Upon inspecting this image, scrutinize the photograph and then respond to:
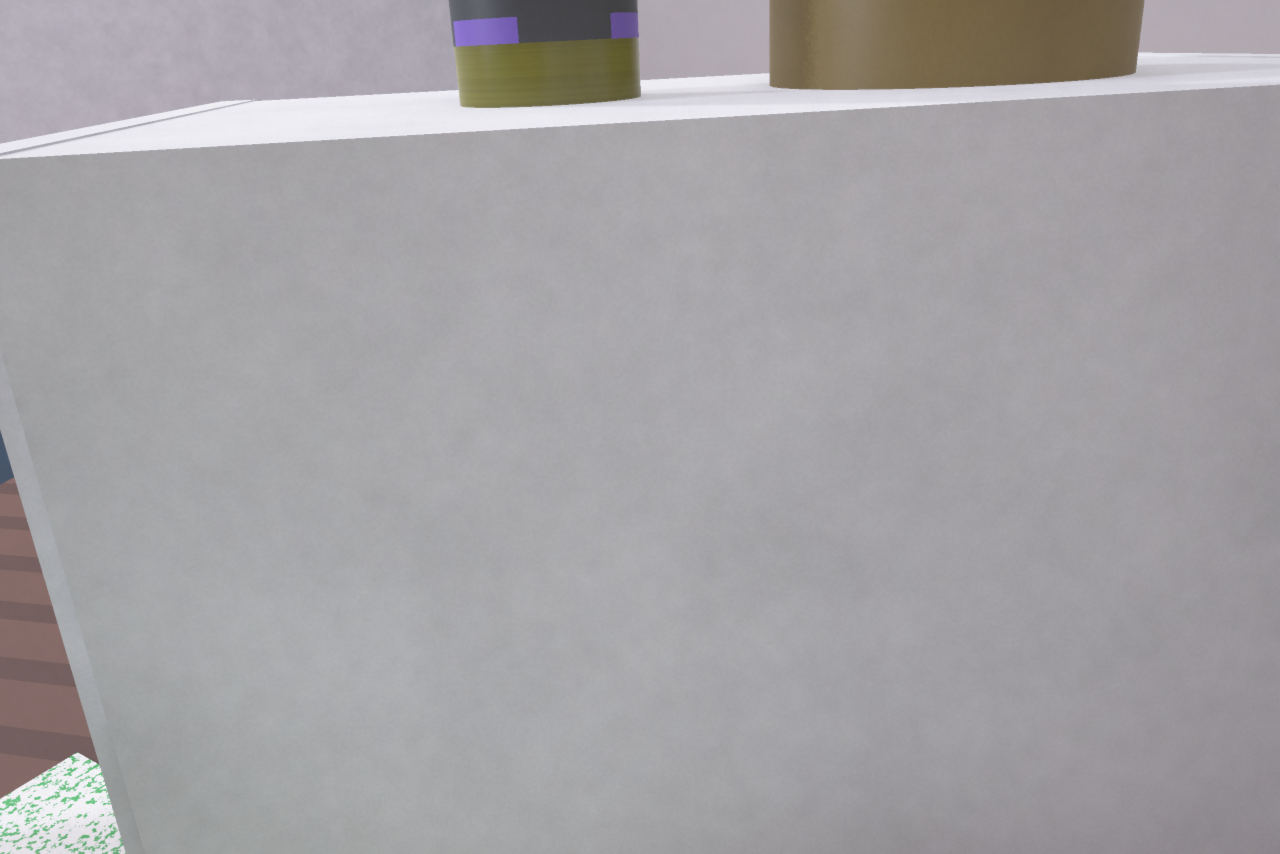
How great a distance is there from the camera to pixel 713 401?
212mm

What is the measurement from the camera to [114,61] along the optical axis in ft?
10.27

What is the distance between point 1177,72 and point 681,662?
198 mm

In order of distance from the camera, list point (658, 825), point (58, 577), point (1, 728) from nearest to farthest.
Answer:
point (58, 577) < point (658, 825) < point (1, 728)

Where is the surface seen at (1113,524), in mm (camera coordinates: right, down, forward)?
(111, 23, 235)

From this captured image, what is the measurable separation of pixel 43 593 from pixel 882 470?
1.336ft

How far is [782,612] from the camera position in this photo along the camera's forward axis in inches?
9.14

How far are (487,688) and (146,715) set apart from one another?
75mm

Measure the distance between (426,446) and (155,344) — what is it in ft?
0.18

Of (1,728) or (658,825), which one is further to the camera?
(1,728)

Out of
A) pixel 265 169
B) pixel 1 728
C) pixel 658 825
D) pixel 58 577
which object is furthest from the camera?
pixel 1 728

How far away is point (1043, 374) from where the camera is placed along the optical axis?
21.9 centimetres

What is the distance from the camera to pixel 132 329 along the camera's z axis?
19.2cm

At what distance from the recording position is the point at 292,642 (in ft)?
0.72

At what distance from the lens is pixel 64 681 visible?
391 millimetres

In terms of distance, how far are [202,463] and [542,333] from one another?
0.242 ft

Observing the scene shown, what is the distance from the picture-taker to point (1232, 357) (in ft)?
0.73

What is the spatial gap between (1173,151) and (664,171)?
10.5cm

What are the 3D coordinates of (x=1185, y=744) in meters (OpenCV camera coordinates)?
(0.142, 0.083, 0.261)

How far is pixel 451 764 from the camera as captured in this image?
9.29 inches

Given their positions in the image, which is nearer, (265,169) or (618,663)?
(265,169)

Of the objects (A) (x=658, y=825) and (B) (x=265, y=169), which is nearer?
(B) (x=265, y=169)

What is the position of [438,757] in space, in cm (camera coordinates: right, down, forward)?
(-4.7, 7.7, 23.5)
